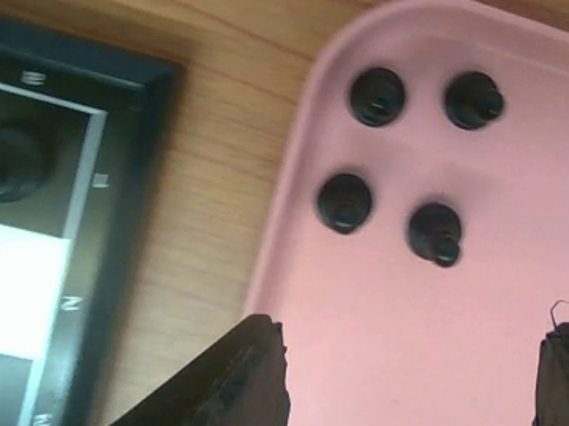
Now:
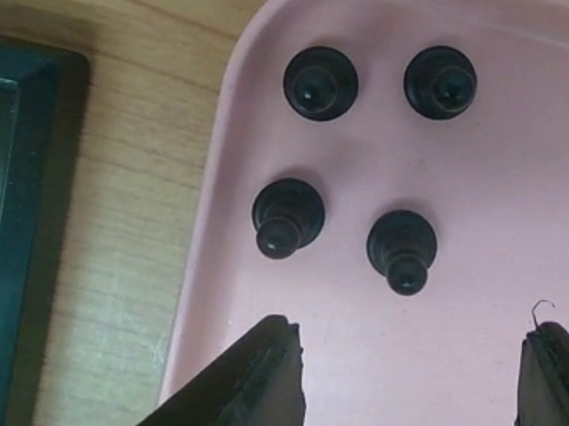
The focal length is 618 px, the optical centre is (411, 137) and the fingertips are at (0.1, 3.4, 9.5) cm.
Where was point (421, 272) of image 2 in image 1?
[456, 250]
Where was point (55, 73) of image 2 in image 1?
[169, 79]
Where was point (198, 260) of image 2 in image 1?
[274, 237]
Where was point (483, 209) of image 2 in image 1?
[502, 206]
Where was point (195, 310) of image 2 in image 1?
[266, 278]
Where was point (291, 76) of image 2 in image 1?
[354, 91]
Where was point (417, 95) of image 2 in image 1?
[456, 110]
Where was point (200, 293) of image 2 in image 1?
[271, 264]
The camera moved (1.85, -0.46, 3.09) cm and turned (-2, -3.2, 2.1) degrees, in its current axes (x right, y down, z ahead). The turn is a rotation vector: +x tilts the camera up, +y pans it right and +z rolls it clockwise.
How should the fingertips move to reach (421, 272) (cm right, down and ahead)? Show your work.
Match in image 1: (456, 250)
Lens distortion: small
Without the rotation = (456, 250) rotated by (2, 3.2, -2.1) degrees = (494, 226)
Disparity in x = 494 - 421 = 73 px
Pixels from centre = 494 - 411 = 83 px
Depth = (focal length × move right - pixels from centre × move ahead) / disparity = (618 × 1.85 - 83 × 3.09) / 73 = (1143.3 - 256.47) / 73 = 886.83 / 73 = 12.1 cm
Right of the camera = (x - centre x) × depth / focal length = (421 - 411) × 12.1 / 618 = 0.2 cm
Down from the camera = (y - centre y) × depth / focal length = (272 - 137) × 12.1 / 618 = 2.6 cm
Offset = (right, down, depth) - fingertips = (0.2, 2.6, 12.1) - (0.1, 3.4, 9.5) = (0.1, -0.8, 2.6) cm
Between the fingers? no
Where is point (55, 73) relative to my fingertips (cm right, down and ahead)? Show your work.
Match in image 1: (169, 79)
Lens distortion: small
Without the rotation = (169, 79) rotated by (2, 3.2, -2.1) degrees = (205, 67)
Disparity in x = 205 - 55 = 150 px
Pixels from centre = 205 - 411 = -206 px
Depth = (focal length × move right - pixels from centre × move ahead) / disparity = (618 × 1.85 - (-206) × 3.09) / 150 = (1143.3 - (-636.54)) / 150 = 1779.84 / 150 = 11.9 cm
Right of the camera = (x - centre x) × depth / focal length = (55 - 411) × 11.9 / 618 = -6.9 cm
Down from the camera = (y - centre y) × depth / focal length = (73 - 137) × 11.9 / 618 = -1.2 cm
Offset = (right, down, depth) - fingertips = (-6.9, -1.2, 11.9) - (0.1, 3.4, 9.5) = (-7.0, -4.6, 2.4) cm
Between the fingers? no
